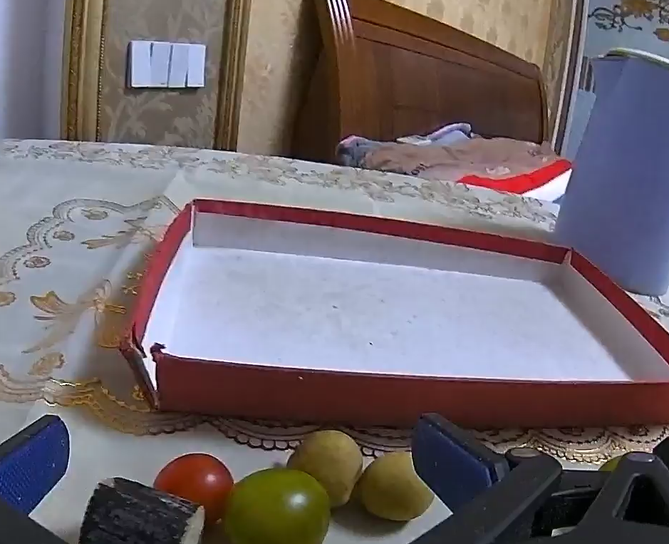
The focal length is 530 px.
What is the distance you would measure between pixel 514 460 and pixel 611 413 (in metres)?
0.186

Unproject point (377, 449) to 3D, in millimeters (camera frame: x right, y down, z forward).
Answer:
(20, 75, 220)

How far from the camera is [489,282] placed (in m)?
0.406

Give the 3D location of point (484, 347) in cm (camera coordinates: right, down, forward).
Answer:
(9.2, 4.4, 31.4)

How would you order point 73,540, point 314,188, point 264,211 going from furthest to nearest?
point 314,188 → point 264,211 → point 73,540

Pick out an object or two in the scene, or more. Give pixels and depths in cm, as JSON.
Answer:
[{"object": "shallow red tray", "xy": [425, 392], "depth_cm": 21.7}, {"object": "dark-skinned chunk", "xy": [140, 524], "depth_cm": 12.4}, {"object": "green tomato", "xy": [277, 517], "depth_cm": 14.5}, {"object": "red cherry tomato", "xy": [195, 478], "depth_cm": 15.5}]

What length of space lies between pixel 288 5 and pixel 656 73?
0.971 meters

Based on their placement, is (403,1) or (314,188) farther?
(403,1)

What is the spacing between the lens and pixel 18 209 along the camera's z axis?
39.1 cm

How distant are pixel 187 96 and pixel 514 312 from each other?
2.793 ft

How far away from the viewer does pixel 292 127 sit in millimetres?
1332

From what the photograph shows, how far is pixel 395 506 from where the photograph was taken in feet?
0.583

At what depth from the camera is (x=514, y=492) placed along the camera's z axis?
0.085 m

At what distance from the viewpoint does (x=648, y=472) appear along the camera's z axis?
0.092m

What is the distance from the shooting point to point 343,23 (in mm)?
1231

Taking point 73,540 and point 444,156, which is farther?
point 444,156

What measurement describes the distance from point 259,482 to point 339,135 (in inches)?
46.19

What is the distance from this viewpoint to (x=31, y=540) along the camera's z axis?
0.060 metres
